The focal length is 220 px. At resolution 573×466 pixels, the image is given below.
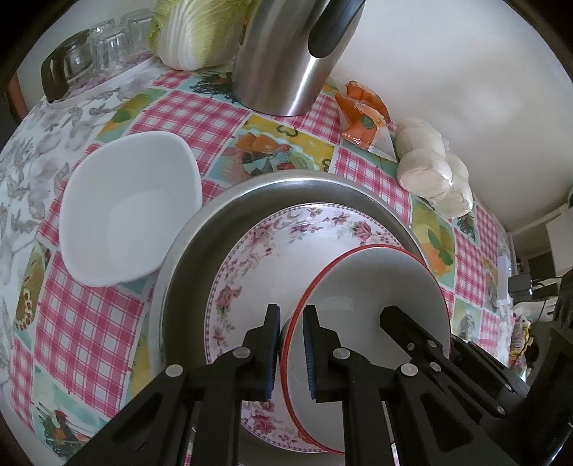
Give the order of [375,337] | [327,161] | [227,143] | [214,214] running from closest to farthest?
[214,214] → [375,337] → [227,143] → [327,161]

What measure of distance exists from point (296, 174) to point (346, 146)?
0.522 feet

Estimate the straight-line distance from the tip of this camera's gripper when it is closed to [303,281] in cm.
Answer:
3.3

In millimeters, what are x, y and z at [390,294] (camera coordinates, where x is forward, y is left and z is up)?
(138, -68, -28)

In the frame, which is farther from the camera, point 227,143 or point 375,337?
point 227,143

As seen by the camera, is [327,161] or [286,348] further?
[327,161]

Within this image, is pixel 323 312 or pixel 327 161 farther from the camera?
pixel 327 161

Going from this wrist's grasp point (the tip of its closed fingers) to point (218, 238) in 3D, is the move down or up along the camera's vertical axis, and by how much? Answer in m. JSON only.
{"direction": "up", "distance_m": 0.043}

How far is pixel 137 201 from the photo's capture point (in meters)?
0.160

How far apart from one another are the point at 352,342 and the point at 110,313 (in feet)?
0.640

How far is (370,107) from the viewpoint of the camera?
0.828ft

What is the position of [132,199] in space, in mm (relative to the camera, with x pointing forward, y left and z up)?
(158, 143, 48)

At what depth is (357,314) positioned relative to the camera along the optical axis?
0.144 metres

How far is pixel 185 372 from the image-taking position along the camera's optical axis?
66 millimetres

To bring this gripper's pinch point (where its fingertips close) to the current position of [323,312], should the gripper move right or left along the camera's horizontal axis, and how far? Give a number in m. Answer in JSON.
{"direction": "right", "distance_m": 0.023}

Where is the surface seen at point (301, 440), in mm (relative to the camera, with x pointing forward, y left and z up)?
(105, -7, -122)

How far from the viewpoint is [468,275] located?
11.33 inches

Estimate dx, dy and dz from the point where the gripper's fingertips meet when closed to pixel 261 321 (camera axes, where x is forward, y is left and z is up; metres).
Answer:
(0.013, 0.019, -0.012)

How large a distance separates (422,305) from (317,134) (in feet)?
0.768

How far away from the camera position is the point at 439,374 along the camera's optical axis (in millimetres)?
72

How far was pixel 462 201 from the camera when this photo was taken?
0.244m

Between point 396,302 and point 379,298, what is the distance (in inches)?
0.50

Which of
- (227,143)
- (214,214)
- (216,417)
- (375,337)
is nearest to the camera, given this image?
(216,417)

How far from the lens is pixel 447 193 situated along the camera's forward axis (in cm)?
24.8

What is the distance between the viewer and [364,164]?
261 millimetres

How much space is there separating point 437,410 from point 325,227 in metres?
0.142

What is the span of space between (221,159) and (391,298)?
197 mm
